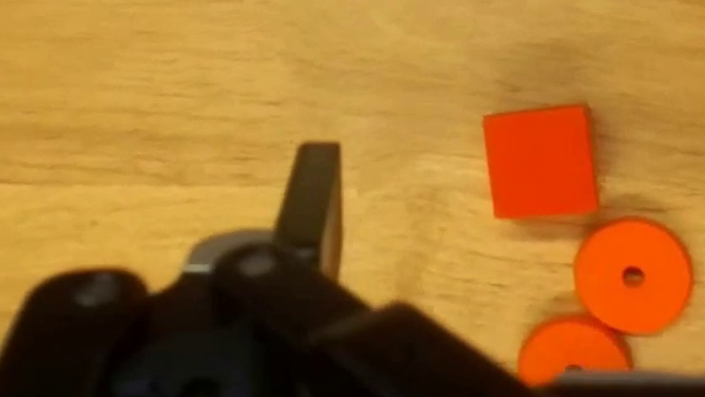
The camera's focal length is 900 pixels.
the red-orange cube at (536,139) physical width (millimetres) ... 32
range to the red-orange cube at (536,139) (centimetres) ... 27.7
